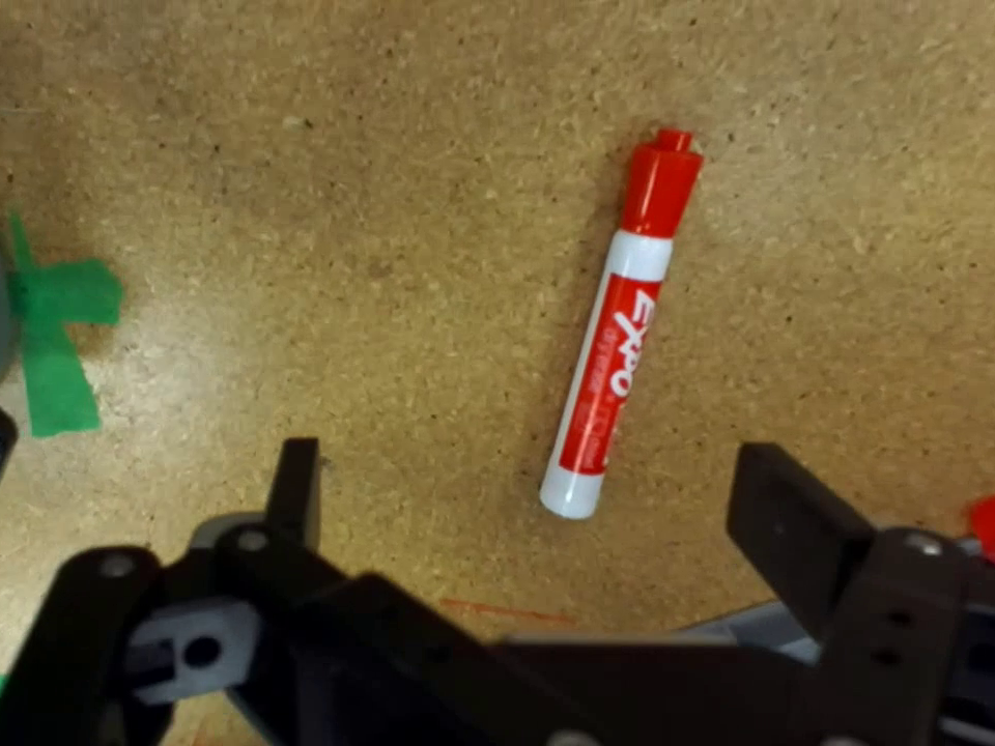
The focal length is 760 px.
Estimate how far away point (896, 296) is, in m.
0.23
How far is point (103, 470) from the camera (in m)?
0.26
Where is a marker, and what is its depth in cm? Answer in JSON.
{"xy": [662, 172], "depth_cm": 20.4}
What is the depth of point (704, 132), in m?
0.21
